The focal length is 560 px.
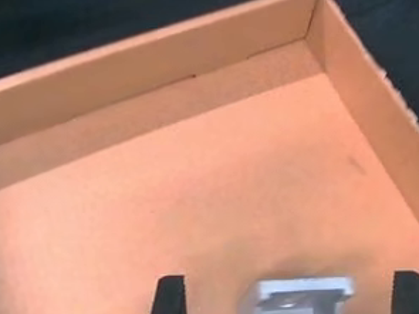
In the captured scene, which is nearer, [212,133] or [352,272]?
[352,272]

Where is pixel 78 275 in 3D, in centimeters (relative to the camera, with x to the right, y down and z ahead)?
(-5.3, 4.8, 24.1)

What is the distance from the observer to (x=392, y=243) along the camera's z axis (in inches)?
10.05

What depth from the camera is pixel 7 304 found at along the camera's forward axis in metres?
0.235

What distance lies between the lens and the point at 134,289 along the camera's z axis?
240mm

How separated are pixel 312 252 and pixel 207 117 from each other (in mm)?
81

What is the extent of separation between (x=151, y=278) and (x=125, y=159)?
0.056 m

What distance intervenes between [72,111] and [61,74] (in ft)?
0.096

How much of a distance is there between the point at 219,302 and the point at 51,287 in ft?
0.225

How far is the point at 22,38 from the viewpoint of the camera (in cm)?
28.8

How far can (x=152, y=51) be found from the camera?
253 mm

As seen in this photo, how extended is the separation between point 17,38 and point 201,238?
0.140 metres

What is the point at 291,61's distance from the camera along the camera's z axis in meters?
0.292

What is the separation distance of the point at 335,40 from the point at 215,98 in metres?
0.067

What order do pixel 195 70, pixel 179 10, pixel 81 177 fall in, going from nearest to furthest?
pixel 81 177 < pixel 195 70 < pixel 179 10

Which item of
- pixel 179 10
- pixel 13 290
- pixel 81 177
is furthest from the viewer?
pixel 179 10

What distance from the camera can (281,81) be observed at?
0.287 meters

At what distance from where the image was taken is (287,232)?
254 mm

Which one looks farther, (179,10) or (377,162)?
(179,10)

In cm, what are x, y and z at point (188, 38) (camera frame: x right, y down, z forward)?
(-1.0, -5.5, 25.6)

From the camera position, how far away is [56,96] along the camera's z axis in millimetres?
249

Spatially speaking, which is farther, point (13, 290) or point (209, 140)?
point (209, 140)

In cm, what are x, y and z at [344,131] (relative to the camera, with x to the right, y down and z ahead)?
(6.8, -1.3, 27.7)
